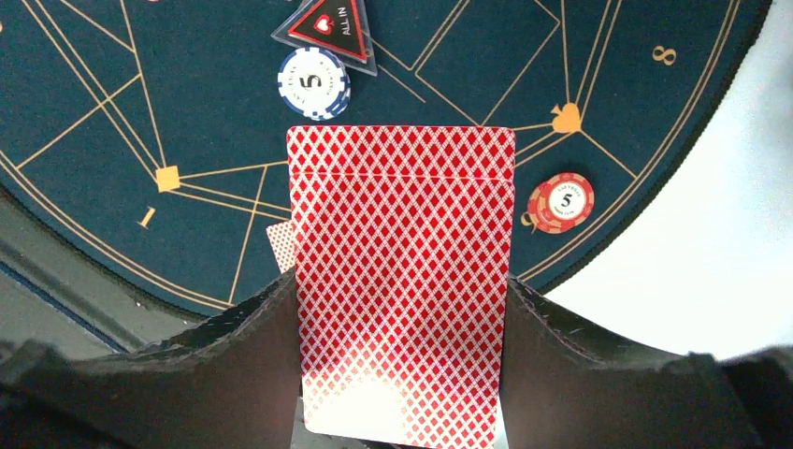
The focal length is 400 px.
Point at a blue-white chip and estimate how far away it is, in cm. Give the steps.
Position in the image: (312, 74)
Edge pixels: (300, 113), (330, 52)
Size in the image = sqrt((330 - 300)^2 + (113 - 52)^2) = 68 px
Actual size ≈ 4.0 cm
Distance from the camera = focal length * actual size / size in the image = 400 * 4.0 / 68 = 23.5 cm
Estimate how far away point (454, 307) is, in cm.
11.5
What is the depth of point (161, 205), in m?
0.29
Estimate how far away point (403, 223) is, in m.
0.11
